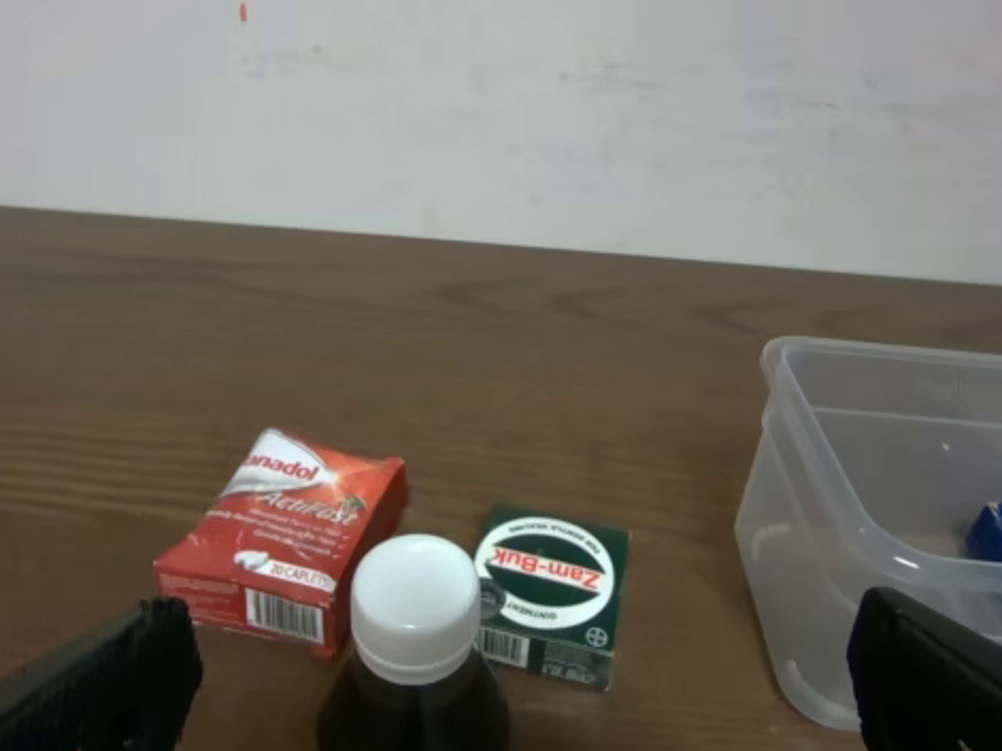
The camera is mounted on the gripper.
The displacement taking the green Zam-Buk box located at (552, 560) to the dark bottle located at (413, 709), expressed in the camera's left/right, up/down and forward/back, is 0.040 m to the left, 0.006 m down and 0.115 m back.
For the green Zam-Buk box located at (552, 560) to get to the red box located at (258, 571), it must be dragged across the image to the left.
Pushing the dark bottle to the red box located at (258, 571) moves it, in depth from the camera, farther
